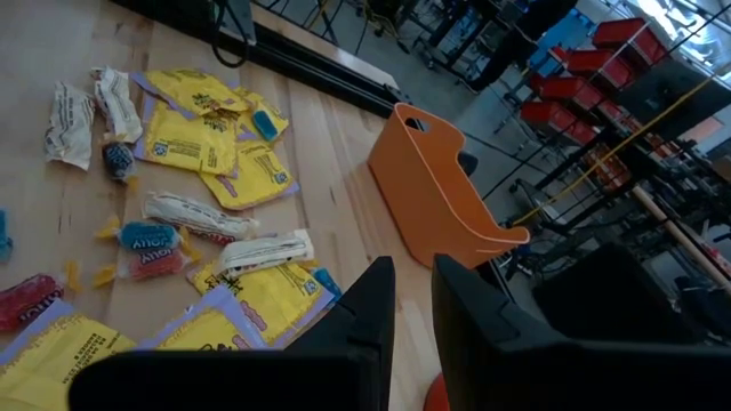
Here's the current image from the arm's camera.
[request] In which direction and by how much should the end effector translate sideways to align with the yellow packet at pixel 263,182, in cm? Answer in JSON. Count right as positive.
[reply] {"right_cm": -10.6}
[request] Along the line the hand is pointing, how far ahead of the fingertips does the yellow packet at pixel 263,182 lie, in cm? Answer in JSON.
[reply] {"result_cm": 22.3}
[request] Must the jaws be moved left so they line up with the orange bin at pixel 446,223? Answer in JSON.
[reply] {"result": false}
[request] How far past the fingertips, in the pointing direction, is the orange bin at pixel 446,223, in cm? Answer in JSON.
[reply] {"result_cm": 23.9}
